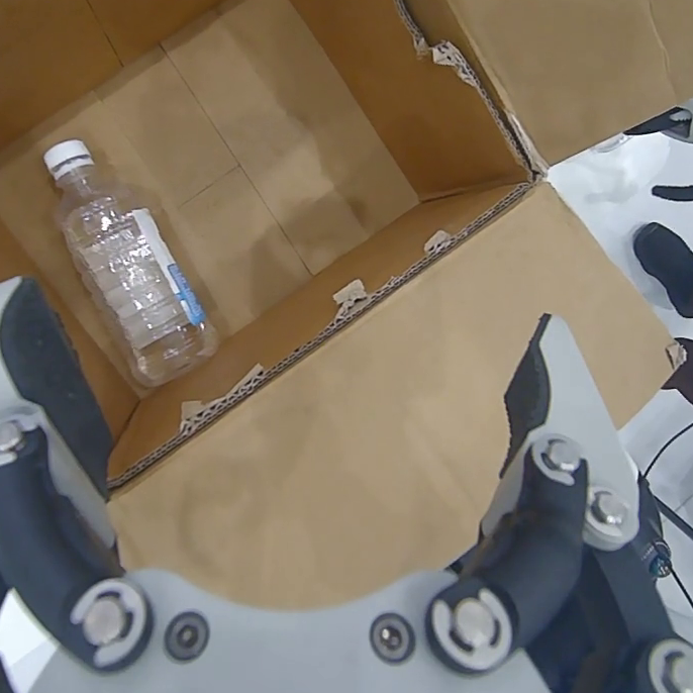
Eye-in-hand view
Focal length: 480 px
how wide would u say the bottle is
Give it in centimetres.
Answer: 6.3
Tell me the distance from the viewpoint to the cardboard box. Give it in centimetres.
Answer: 34.3
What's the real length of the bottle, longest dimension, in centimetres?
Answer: 18.3
